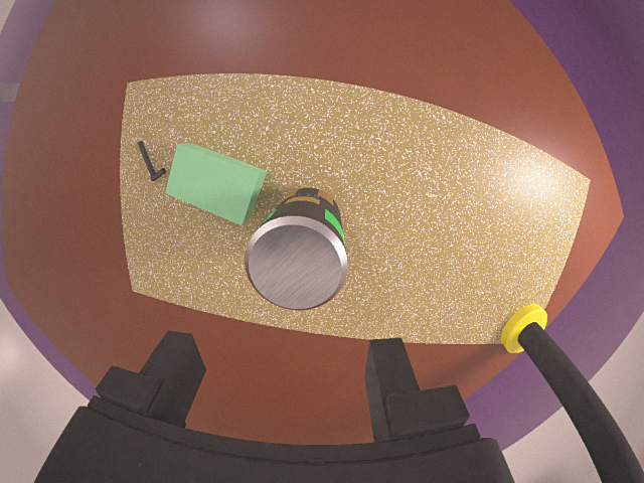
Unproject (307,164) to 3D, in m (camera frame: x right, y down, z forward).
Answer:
(-0.015, -0.077, 0.251)

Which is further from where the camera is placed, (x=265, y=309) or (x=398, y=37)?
(x=265, y=309)

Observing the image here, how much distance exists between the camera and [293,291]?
0.161 meters

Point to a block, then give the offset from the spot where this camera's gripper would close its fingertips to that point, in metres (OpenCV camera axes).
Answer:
[214, 182], offset (-0.085, -0.105, 0.130)

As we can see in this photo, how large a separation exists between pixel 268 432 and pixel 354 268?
42.5 centimetres

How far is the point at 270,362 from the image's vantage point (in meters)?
0.348

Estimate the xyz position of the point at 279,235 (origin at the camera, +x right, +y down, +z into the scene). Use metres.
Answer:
(-0.025, -0.003, 0.149)

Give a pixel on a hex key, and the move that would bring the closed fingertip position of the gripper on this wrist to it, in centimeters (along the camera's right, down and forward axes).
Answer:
(149, 164), offset (-18.5, -13.9, 14.8)

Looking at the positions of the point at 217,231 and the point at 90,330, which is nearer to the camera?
the point at 217,231

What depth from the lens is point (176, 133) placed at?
23.9 cm

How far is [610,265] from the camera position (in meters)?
1.202

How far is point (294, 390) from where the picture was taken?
1.217 ft

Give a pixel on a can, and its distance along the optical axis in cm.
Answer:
(299,252), 15.2 cm

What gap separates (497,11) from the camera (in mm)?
169

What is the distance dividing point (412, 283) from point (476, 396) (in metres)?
2.239

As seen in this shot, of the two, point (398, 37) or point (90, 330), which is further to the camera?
point (90, 330)

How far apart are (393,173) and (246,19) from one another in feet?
0.771

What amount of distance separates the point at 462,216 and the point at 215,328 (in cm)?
35.2

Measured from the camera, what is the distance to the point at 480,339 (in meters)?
0.328

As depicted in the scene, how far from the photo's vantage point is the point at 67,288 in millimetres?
329
